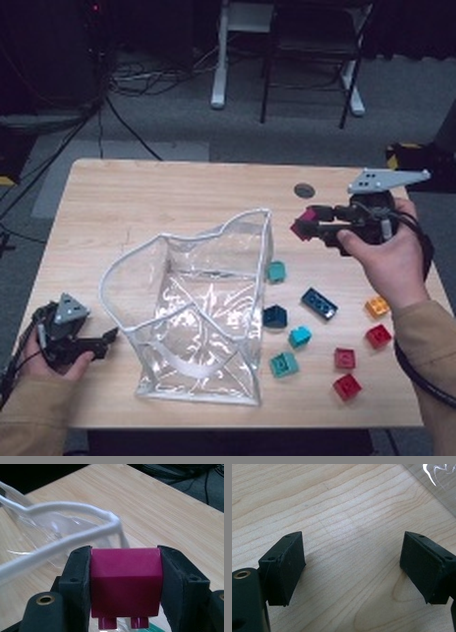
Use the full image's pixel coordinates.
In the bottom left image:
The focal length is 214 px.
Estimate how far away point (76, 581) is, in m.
0.07
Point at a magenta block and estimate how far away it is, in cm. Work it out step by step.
Pixel: (124, 581)
Opposite edges: (126, 548), (126, 616)
Apparent size = 616 - 548 = 68 px
True size ≈ 2.9 cm
Distance = focal length · true size / apparent size = 214 · 2.9 / 68 = 9.1 cm
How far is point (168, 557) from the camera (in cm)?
8.5
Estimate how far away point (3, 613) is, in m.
0.34
